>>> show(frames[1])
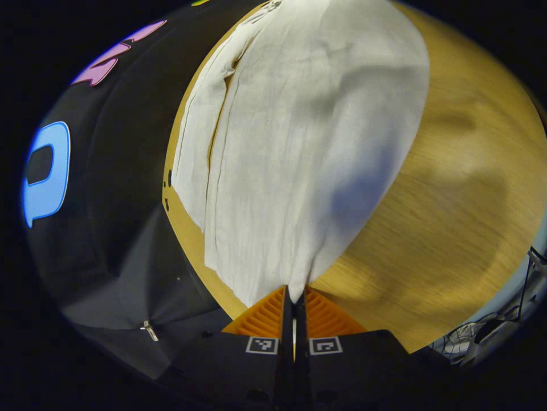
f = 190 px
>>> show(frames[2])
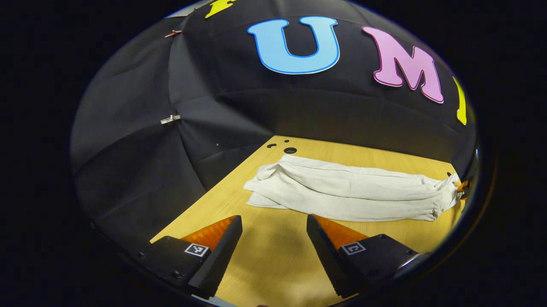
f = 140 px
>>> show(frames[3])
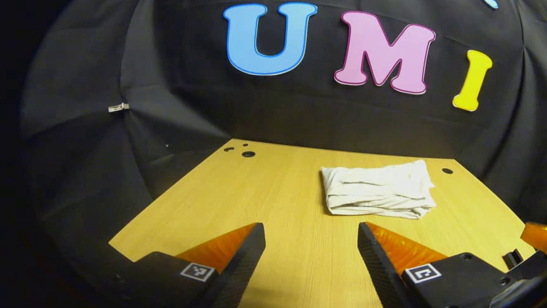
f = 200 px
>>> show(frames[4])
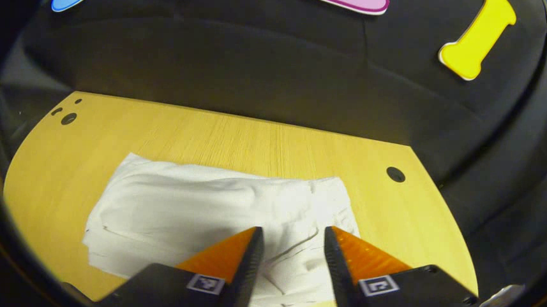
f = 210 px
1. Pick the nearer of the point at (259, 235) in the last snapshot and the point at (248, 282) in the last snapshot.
The point at (248, 282) in the last snapshot
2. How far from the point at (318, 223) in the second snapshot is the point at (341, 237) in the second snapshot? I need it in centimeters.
3.5 cm
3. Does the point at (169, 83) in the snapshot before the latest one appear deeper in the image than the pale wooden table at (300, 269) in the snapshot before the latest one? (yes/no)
Yes
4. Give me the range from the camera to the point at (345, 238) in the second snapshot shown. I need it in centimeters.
8.2 cm
